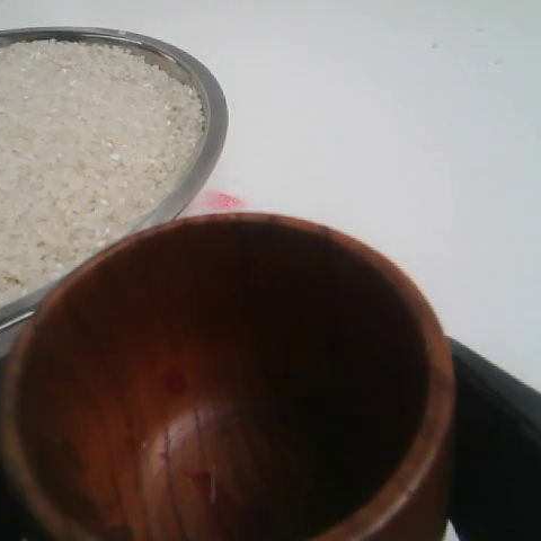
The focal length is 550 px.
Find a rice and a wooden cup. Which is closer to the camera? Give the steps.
Rice: at (21, 157), depth ≈ 20.1 cm
Wooden cup: at (237, 377), depth ≈ 12.6 cm
Compare the depths: 12.6 < 20.1
Closer to the camera: wooden cup
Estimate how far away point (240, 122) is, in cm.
29.1
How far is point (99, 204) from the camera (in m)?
0.20
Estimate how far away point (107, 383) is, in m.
0.11
